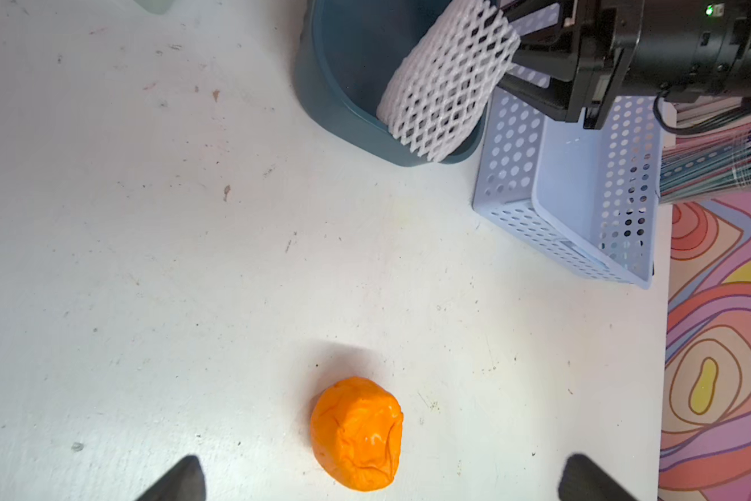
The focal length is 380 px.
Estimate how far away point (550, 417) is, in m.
0.473
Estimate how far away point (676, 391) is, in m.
0.693
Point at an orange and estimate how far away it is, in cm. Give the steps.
Location: (355, 425)
Edge pixels: (310, 430), (401, 437)
Apparent size = √((401 − 310)² + (437 − 430)²) = 91 px
Actual size ≈ 6.6 cm
Depth = focal length × actual size / apparent size = 380 × 6.6 / 91 = 27.6 cm
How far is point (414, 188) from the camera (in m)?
0.364
